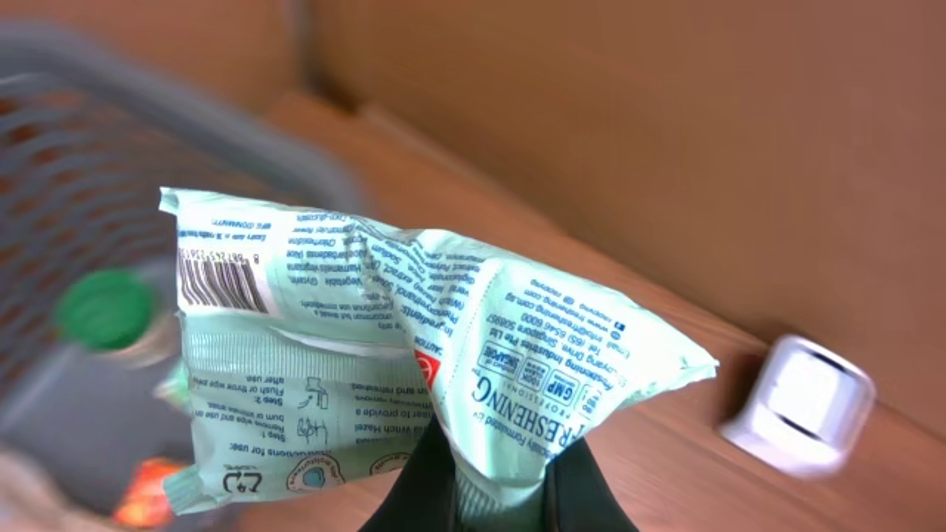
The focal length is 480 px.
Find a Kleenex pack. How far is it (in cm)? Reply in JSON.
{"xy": [349, 312], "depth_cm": 10.0}
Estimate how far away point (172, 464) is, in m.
0.402
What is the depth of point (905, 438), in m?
0.588
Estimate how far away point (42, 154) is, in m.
0.335
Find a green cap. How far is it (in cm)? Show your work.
Location: (107, 303)
Opposite edges: (68, 289), (146, 328)
Size in the image = sqrt((146 - 68)**2 + (328 - 289)**2) = 87 px
Physical size ~ 7.0 cm
Depth = focal length * physical size / size in the image = 480 * 7.0 / 87 = 38.6 cm
